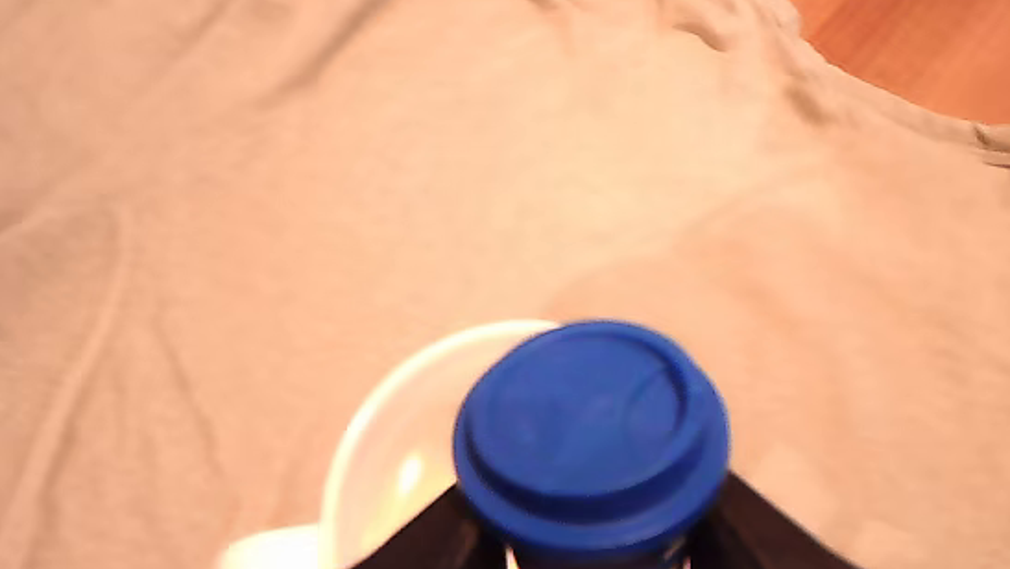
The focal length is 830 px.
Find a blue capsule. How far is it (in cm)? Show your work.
Location: (591, 438)
Opposite edges: (504, 541), (725, 403)
Apparent size = √((725 − 504)² + (541 − 403)²) = 261 px
True size ≈ 3.2 cm
Distance = focal length × true size / apparent size = 830 × 3.2 / 261 = 10.2 cm
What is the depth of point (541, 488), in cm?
9.4
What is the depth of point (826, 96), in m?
0.32
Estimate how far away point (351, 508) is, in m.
0.17
